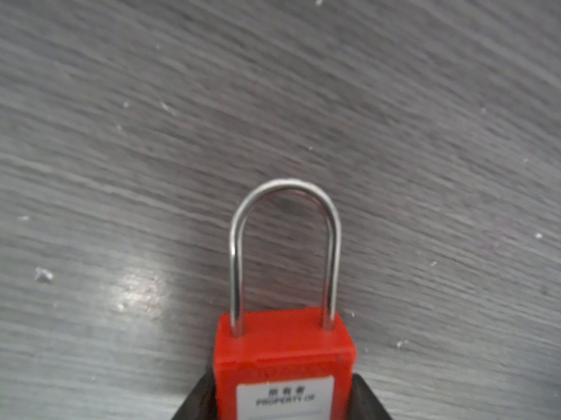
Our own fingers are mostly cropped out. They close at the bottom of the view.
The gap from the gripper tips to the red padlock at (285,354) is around 2.9 centimeters.
